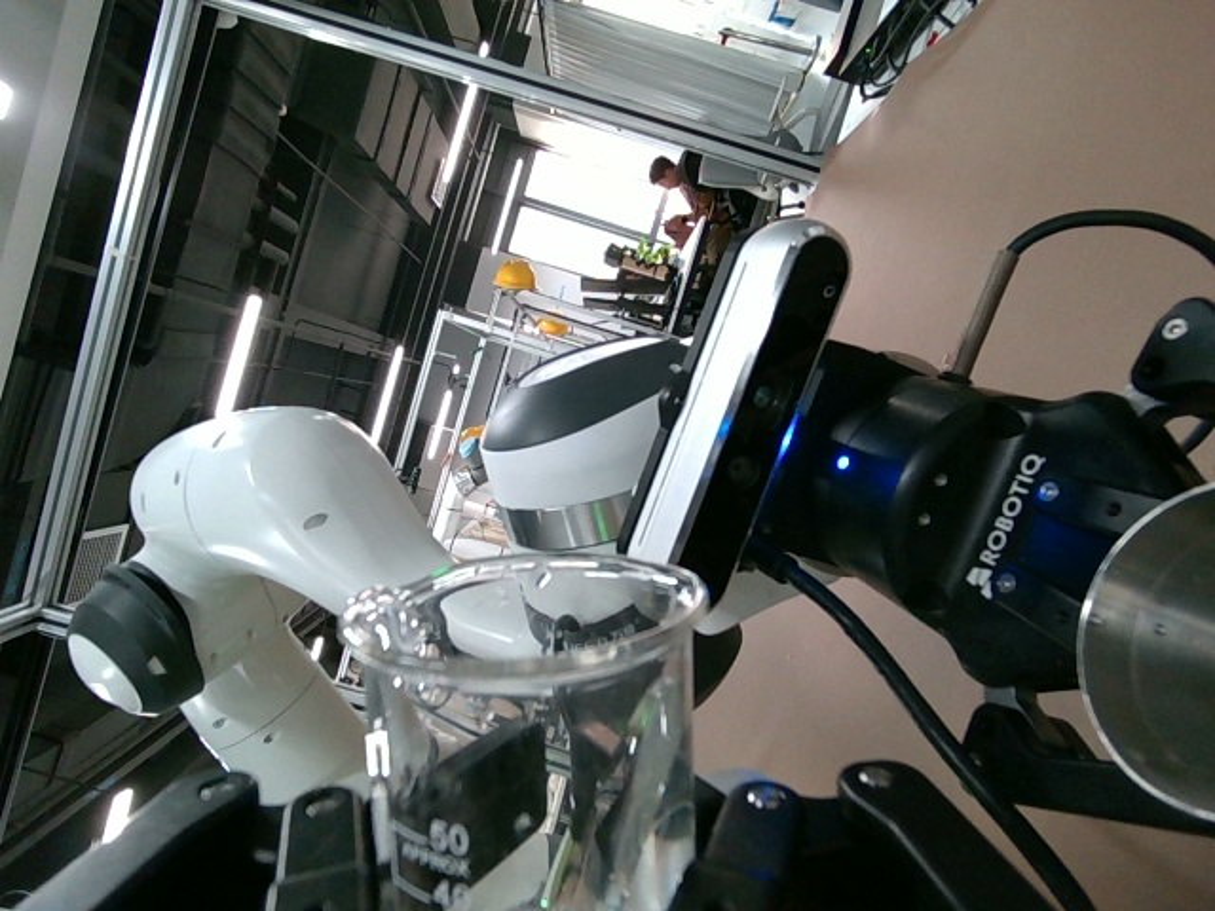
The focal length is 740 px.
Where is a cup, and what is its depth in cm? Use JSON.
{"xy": [528, 678], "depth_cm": 8.7}
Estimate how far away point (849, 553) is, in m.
0.243
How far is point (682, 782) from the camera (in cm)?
10.4
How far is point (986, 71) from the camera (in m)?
0.700
